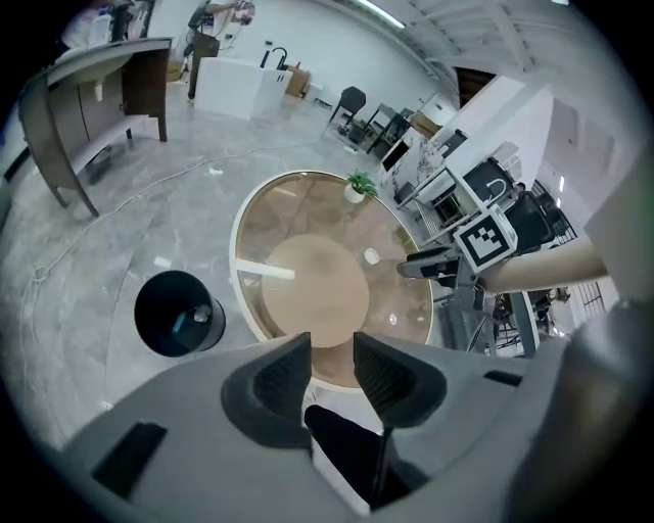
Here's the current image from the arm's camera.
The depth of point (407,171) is 5 ft.
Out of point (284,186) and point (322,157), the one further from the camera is point (322,157).
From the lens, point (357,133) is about 7 ft away.
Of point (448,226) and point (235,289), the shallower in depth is point (235,289).
